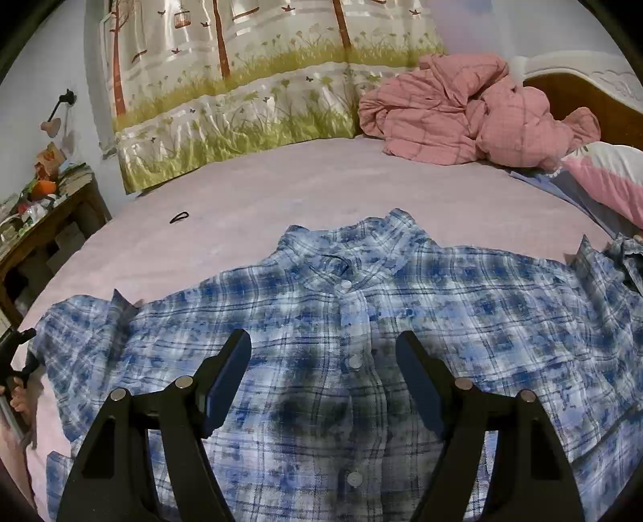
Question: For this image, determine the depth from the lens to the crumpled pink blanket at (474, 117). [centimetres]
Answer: 50.0 centimetres

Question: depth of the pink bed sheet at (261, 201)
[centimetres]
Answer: 51.3 centimetres

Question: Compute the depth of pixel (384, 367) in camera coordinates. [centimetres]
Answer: 19.2 centimetres

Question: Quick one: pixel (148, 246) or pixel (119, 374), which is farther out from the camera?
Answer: pixel (148, 246)

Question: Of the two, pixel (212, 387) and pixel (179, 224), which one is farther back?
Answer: pixel (179, 224)

